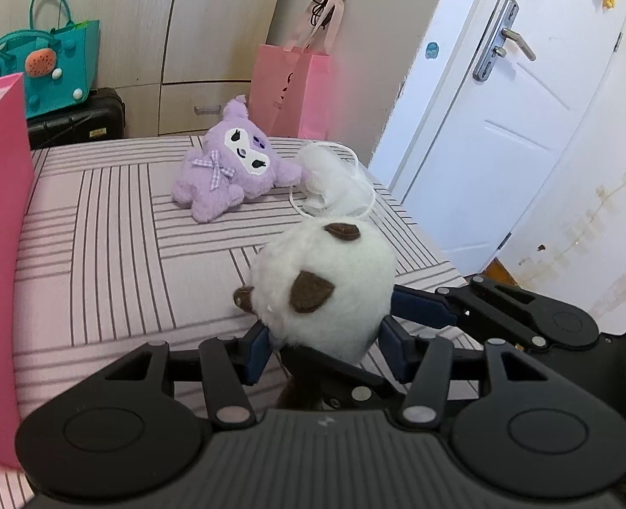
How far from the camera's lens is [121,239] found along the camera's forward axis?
0.692ft

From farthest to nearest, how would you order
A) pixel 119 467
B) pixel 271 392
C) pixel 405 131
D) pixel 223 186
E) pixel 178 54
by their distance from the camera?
1. pixel 178 54
2. pixel 405 131
3. pixel 223 186
4. pixel 271 392
5. pixel 119 467

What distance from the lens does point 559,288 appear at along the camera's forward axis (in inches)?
42.22

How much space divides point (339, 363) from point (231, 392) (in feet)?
0.171

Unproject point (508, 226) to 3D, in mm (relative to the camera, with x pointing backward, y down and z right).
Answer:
(-1130, -113, 800)

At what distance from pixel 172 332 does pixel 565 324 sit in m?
0.220

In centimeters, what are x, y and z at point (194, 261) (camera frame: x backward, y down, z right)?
(-22.0, 0.5, -8.6)

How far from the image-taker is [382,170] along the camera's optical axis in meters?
0.658

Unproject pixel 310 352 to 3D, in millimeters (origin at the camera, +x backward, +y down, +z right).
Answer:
(-116, 37, -1)

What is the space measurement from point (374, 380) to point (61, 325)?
0.603ft

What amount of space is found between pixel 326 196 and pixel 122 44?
0.863 meters

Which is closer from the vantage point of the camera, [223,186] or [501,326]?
[501,326]

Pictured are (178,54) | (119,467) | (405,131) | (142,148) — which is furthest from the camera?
(178,54)

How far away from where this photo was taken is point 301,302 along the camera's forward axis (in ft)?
0.378

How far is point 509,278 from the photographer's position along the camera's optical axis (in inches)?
50.62

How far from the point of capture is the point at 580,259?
0.975m

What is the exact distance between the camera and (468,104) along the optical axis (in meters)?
0.590

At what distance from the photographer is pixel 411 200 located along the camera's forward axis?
2.511 ft

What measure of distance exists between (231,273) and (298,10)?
0.900 m

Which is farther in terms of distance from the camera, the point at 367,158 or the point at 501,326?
the point at 367,158

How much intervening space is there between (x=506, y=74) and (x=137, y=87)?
1.022 metres

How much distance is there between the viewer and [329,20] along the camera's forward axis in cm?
61.3

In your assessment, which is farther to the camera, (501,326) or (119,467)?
(501,326)
